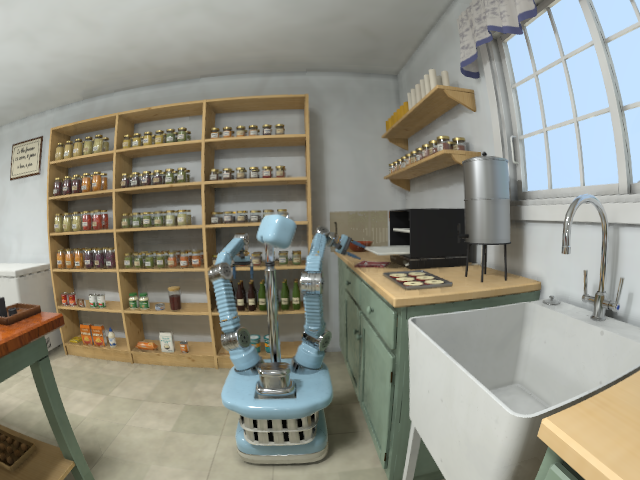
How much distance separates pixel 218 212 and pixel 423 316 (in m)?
1.788

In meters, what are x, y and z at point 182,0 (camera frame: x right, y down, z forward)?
(-0.777, -1.354, 1.340)

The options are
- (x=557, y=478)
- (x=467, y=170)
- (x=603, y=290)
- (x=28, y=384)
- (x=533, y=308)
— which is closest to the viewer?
(x=557, y=478)

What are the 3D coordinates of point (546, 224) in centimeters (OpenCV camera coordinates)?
(85.5, -5.9, 100.1)

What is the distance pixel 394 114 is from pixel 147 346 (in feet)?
8.778

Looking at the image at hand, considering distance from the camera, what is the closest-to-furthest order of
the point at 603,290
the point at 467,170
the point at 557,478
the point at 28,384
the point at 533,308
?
the point at 557,478 < the point at 603,290 < the point at 533,308 < the point at 467,170 < the point at 28,384

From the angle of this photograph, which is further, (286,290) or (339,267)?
(339,267)

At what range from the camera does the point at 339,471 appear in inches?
48.03

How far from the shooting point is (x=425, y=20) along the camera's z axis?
1.654 m

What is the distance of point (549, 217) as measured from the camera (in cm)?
96.5

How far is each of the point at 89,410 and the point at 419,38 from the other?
11.091ft

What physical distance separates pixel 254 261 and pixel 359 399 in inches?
48.12

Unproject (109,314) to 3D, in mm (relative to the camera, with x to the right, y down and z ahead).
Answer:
(-1977, 700, 2507)

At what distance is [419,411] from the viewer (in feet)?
2.617

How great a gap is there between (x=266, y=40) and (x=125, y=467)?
2.723m

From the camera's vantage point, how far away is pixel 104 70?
192.1 cm

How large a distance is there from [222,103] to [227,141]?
325 mm

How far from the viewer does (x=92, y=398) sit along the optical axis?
64.25 inches

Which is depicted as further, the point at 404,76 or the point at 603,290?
the point at 404,76

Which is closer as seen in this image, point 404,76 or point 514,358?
point 514,358

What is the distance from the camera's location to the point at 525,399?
82.9 centimetres

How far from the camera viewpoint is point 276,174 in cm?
229.8

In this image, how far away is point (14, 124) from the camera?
2264mm
